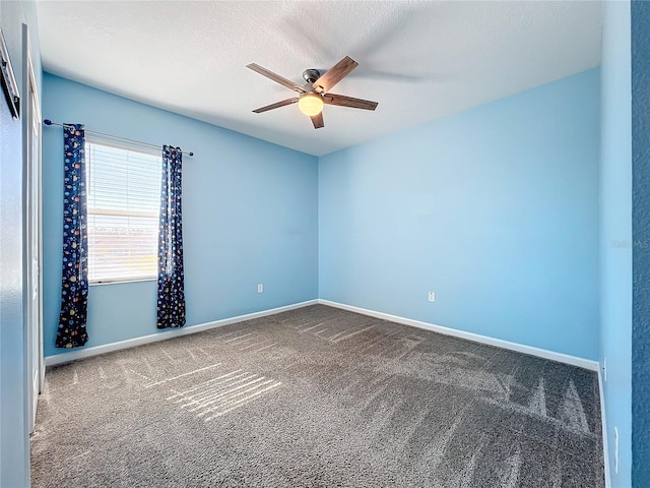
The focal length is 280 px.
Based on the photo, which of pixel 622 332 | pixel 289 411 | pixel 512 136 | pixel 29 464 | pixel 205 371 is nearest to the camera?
pixel 622 332

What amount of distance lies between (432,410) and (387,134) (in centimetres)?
332

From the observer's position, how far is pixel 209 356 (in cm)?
275

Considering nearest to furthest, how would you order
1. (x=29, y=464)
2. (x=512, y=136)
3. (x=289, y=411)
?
(x=29, y=464) < (x=289, y=411) < (x=512, y=136)

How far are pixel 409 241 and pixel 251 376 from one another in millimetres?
2482

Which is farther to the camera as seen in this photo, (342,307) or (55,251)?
(342,307)

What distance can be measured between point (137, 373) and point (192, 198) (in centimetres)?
194

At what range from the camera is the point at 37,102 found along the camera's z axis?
201cm

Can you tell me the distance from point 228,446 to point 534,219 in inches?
125

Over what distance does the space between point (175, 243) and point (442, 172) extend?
3248 mm

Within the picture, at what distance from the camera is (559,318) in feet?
8.58

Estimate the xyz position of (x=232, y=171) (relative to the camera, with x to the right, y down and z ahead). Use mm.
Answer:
(-1254, -980, 3771)

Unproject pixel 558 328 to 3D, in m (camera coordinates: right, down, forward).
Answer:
(2.19, 0.80, 2.62)

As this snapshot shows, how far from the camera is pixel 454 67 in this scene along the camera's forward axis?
2.36 m

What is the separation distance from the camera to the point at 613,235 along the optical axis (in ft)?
3.86

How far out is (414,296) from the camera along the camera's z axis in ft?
12.0

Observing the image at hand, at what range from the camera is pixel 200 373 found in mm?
2402

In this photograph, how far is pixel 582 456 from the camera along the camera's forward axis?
4.88 feet

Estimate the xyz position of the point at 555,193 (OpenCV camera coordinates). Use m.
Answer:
(2.16, -0.47, 2.63)

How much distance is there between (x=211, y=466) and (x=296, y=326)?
2220mm

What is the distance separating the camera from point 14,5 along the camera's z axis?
103 cm

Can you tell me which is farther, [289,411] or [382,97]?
[382,97]

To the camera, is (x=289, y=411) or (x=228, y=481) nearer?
(x=228, y=481)
